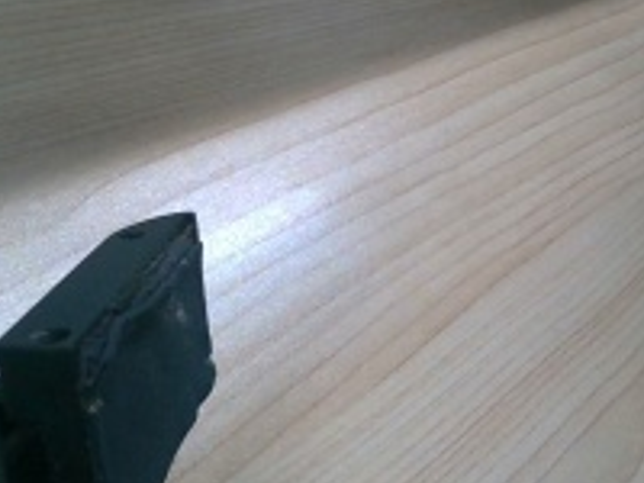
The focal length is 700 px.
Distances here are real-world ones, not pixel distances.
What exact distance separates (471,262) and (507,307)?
1.7 centimetres

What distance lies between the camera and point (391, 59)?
8.99 inches

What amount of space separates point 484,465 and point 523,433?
0.053ft

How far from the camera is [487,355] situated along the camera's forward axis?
188 millimetres

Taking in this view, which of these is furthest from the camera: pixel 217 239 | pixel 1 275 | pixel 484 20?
pixel 484 20

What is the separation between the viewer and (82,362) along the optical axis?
0.07m

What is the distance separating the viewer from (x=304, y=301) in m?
0.17

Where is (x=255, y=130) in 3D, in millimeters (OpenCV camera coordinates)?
(-17, -30, 194)

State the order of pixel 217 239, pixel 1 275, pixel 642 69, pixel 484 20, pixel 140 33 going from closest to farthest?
1. pixel 1 275
2. pixel 217 239
3. pixel 140 33
4. pixel 484 20
5. pixel 642 69

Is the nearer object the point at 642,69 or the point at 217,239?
the point at 217,239

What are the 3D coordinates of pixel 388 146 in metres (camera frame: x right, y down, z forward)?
(0.020, -0.028, 0.209)

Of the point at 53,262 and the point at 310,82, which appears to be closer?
the point at 53,262

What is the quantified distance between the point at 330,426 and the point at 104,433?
91mm

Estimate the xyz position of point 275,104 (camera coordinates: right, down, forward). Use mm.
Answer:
(-12, -38, 200)

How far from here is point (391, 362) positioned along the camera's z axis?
6.90 inches

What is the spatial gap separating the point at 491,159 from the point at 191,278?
146mm

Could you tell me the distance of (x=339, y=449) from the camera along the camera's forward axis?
0.16 m

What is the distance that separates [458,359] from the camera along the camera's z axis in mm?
183

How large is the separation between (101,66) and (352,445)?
11.3cm

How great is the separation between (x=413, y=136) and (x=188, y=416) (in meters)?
0.14

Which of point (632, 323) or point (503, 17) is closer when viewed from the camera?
point (632, 323)

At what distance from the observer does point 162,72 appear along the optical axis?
0.19 m

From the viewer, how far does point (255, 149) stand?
19.1 cm
